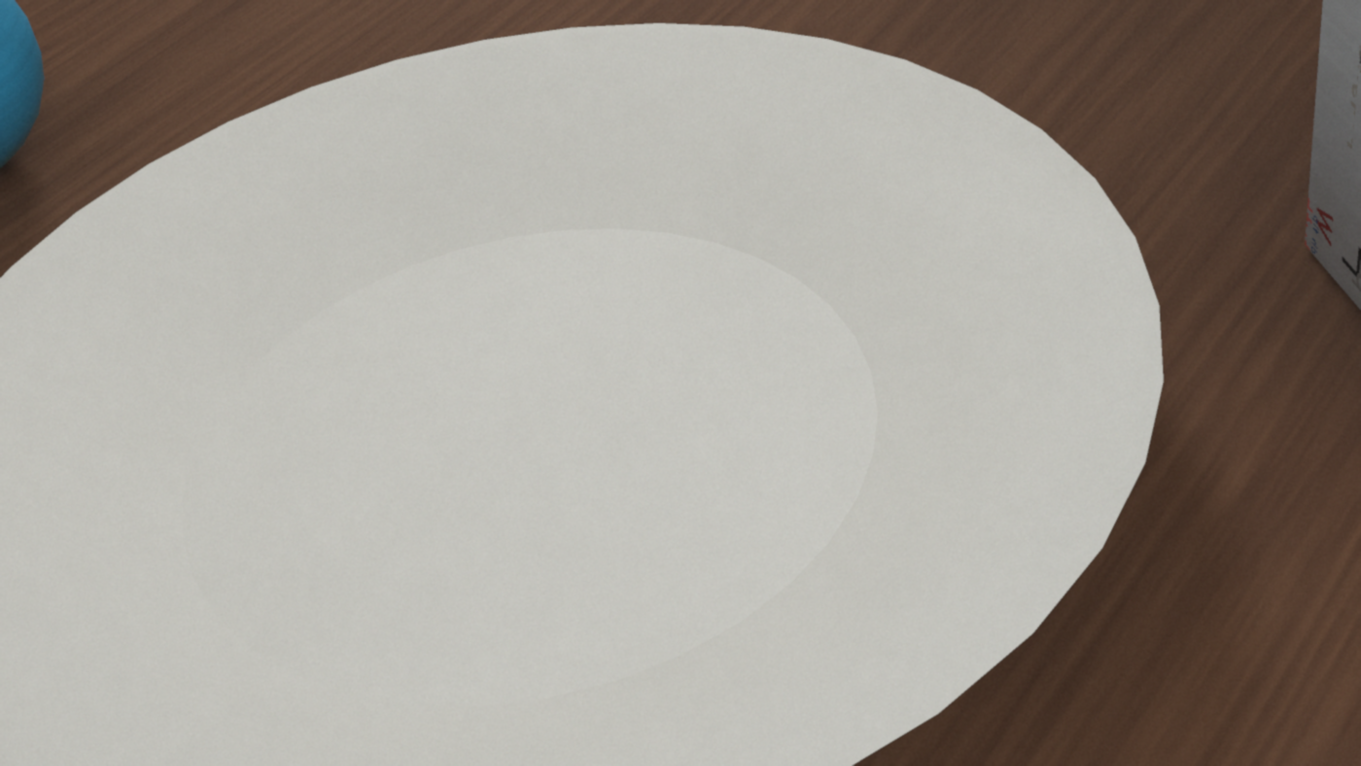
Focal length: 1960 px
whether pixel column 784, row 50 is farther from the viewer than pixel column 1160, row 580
yes
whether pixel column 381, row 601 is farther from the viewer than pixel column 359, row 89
no
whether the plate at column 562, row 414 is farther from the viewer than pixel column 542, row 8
no
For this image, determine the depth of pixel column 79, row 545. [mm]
Its depth is about 277mm.
